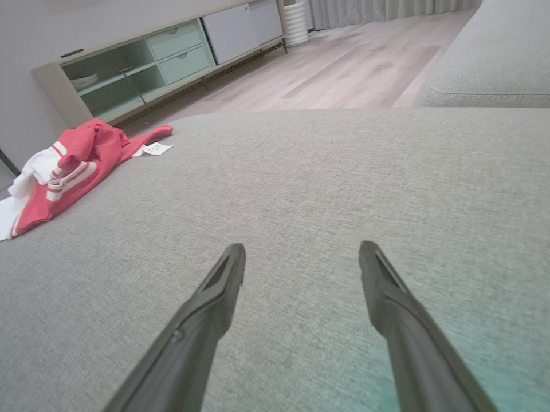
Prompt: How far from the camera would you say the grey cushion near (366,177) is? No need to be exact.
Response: approximately 21 cm

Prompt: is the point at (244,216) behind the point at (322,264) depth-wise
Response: yes

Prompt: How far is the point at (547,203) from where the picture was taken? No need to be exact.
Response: approximately 14 cm

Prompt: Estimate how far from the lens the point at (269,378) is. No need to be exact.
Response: approximately 12 cm

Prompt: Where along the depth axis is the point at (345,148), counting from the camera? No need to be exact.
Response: approximately 25 cm

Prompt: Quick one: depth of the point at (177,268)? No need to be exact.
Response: approximately 19 cm

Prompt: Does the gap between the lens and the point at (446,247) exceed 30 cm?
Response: no

